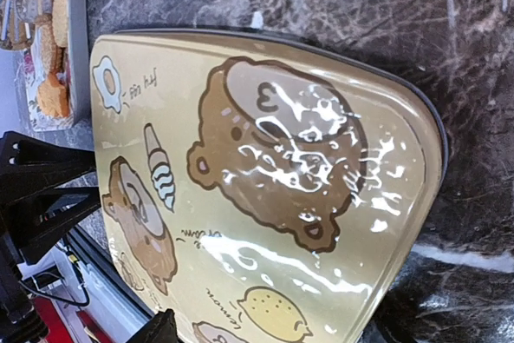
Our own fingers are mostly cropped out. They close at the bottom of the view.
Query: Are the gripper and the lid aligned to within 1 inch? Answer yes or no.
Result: no
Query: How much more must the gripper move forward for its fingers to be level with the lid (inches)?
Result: 0.6 inches
